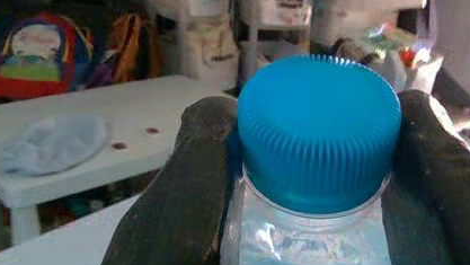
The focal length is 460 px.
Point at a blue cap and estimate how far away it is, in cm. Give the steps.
Location: (320, 118)
Edges: (240, 135), (397, 135)
Apparent size = 397 - 240 = 157 px
True size ≈ 2.7 cm
Depth = focal length × true size / apparent size = 460 × 2.7 / 157 = 7.9 cm
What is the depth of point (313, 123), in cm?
7.8
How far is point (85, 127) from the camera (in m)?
1.06
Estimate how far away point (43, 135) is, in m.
1.01
